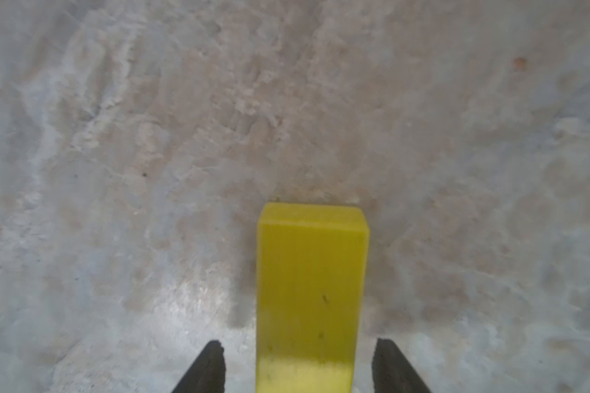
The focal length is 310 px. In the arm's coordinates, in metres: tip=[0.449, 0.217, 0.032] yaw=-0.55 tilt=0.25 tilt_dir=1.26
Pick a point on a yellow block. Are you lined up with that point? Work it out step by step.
Yellow block: at (310, 239)
Going straight down, the gripper lands at: (300, 353)
Error right in the picture ≈ 0.003 m
Error up in the picture ≈ 0.038 m
Picture right, in the arm's axes = (cos(yaw), sin(yaw)) = (cos(-0.55), sin(-0.55)) = (0.853, -0.523)
Picture up, in the arm's axes = (-sin(yaw), cos(yaw)) = (0.523, 0.853)
Move = error right × picture right + error up × picture up = 0.003 × (0.853, -0.523) + 0.038 × (0.523, 0.853) = (0.022, 0.031) m
Target = tip + move = (0.449, 0.217) + (0.022, 0.031) = (0.471, 0.248) m
Length of the move = √(0.022² + 0.031²) = 0.038 m
Lined up (within 0.02 m)? 0.038 ≥ 0.02, so no
